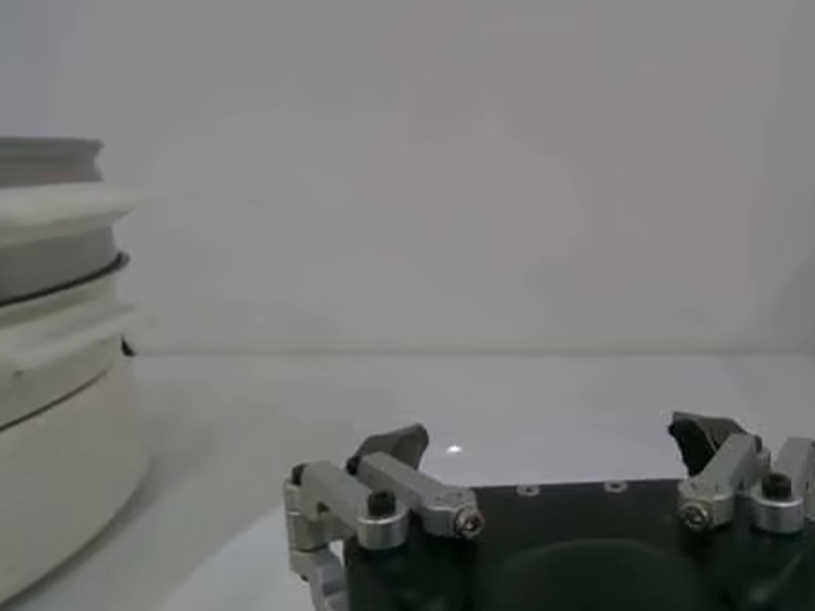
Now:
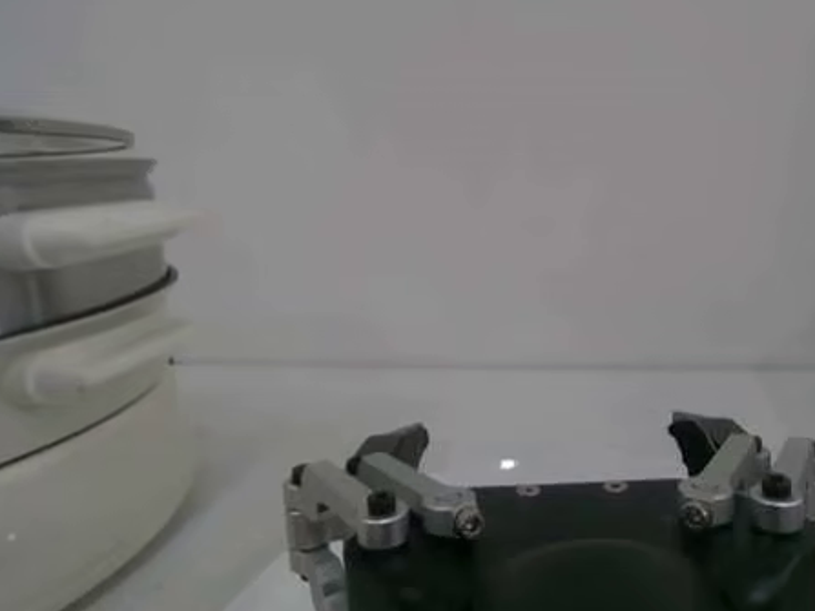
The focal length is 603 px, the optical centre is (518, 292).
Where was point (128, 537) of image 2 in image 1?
[76, 528]
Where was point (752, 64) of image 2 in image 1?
[715, 50]
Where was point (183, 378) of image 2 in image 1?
[138, 368]
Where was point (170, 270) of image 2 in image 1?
[120, 256]
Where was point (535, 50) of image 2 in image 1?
[499, 33]
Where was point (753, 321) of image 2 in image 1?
[718, 307]
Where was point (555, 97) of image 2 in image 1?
[519, 82]
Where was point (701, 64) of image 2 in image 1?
[664, 49]
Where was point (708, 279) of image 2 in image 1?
[673, 265]
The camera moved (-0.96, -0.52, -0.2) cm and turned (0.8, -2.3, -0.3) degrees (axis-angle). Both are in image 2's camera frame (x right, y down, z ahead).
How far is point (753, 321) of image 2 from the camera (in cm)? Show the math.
In image 1: (718, 307)
Lens distortion: small
Without the rotation = (718, 307) rotated by (-0.8, 2.3, 0.3) degrees = (745, 317)
Shift in x = 745 − 753 = -8 px, too small to triangulate
Depth ≈ 58.9 cm
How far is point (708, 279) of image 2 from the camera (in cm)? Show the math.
In image 1: (673, 265)
Lens distortion: small
Without the rotation = (673, 265) rotated by (-0.8, 2.3, 0.3) degrees = (699, 274)
Shift in x = 699 − 708 = -9 px, too small to triangulate
Depth ≈ 58.2 cm
